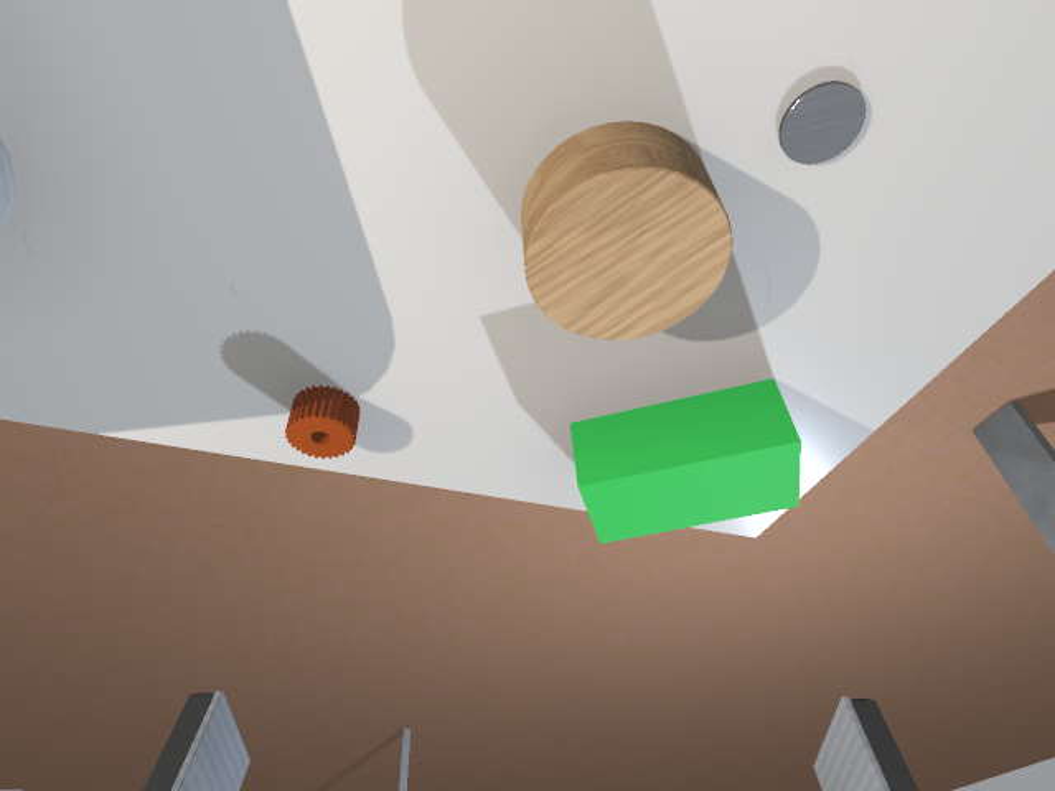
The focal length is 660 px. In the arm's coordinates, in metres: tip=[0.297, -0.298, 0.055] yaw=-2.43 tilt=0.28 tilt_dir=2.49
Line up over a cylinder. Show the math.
Cylinder: pixel (623, 231)
Where the gripper would land: (508, 268)
Error right in the picture ≈ 0.030 m
Error up in the picture ≈ 0.030 m
Picture right, in the arm's axes = (cos(yaw), sin(yaw)) = (cos(-2.43), sin(-2.43)) = (-0.757, -0.653)
Picture up, in the arm's axes = (-sin(yaw), cos(yaw)) = (0.653, -0.757)
Move = error right × picture right + error up × picture up = 0.030 × (-0.757, -0.653) + 0.030 × (0.653, -0.757) = (-0.003, -0.042) m
New position = tip + move = (0.297, -0.298) + (-0.003, -0.042) = (0.294, -0.340) m
Length of the move = √((-0.003)² + (-0.042)²) = 0.042 m
Already lined up (within 0.02 m)? 0.042 ≥ 0.02, so no
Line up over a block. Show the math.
Block: pixel (688, 462)
Where the gripper would land: (508, 268)
Error right in the picture ≈ 0.063 m
Error up in the picture ≈ -0.066 m
Picture right, in the arm's axes = (cos(yaw), sin(yaw)) = (cos(-2.43), sin(-2.43)) = (-0.757, -0.653)
Picture up, in the arm's axes = (-sin(yaw), cos(yaw)) = (0.653, -0.757)
Move = error right × picture right + error up × picture up = 0.063 × (-0.757, -0.653) + (-0.066) × (0.653, -0.757) = (-0.091, 0.009) m
New position = tip + move = (0.297, -0.298) + (-0.091, 0.009) = (0.206, -0.289) m
Length of the move = √((-0.091)² + 0.009²) = 0.091 m
Already lined up (within 0.02 m)? 0.091 ≥ 0.02, so no
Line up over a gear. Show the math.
Gear: pixel (323, 422)
Where the gripper would land: (508, 268)
Error right in the picture ≈ -0.069 m
Error up in the picture ≈ -0.054 m
Picture right, in the arm's axes = (cos(yaw), sin(yaw)) = (cos(-2.43), sin(-2.43)) = (-0.757, -0.653)
Picture up, in the arm's axes = (-sin(yaw), cos(yaw)) = (0.653, -0.757)
Move = error right × picture right + error up × picture up = -0.069 × (-0.757, -0.653) + (-0.054) × (0.653, -0.757) = (0.017, 0.086) m
New position = tip + move = (0.297, -0.298) + (0.017, 0.086) = (0.314, -0.212) m
Length of the move = √(0.017² + 0.086²) = 0.088 m
Already lined up (within 0.02 m)? 0.088 ≥ 0.02, so no
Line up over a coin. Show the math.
Coin: pixel (821, 122)
Where the gripper would land: (508, 268)
Error right in the picture ≈ 0.087 m
Error up in the picture ≈ 0.047 m
Picture right, in the arm's axes = (cos(yaw), sin(yaw)) = (cos(-2.43), sin(-2.43)) = (-0.757, -0.653)
Picture up, in the arm's axes = (-sin(yaw), cos(yaw)) = (0.653, -0.757)
Move = error right × picture right + error up × picture up = 0.087 × (-0.757, -0.653) + 0.047 × (0.653, -0.757) = (-0.035, -0.092) m
New position = tip + move = (0.297, -0.298) + (-0.035, -0.092) = (0.262, -0.390) m
Length of the move = √((-0.035)² + (-0.092)²) = 0.098 m
Already lined up (within 0.02 m)? 0.098 ≥ 0.02, so no
